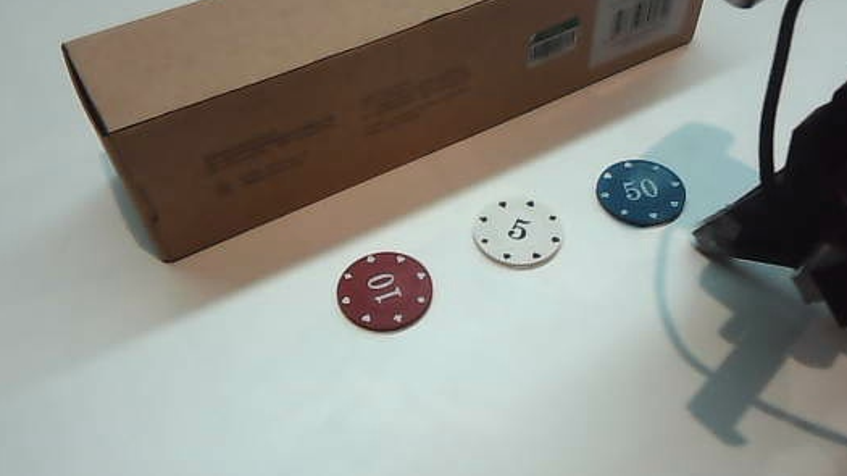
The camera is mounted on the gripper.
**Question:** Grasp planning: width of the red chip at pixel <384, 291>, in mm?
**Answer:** ~37mm

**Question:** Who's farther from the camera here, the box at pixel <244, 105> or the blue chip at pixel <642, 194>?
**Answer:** the blue chip

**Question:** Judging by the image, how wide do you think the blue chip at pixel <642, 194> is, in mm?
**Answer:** ~38mm

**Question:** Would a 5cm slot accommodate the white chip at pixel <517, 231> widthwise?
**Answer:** yes

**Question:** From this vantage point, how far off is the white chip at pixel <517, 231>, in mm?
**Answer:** ~307mm

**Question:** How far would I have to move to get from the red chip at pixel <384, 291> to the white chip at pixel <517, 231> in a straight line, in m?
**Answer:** ~0.062m

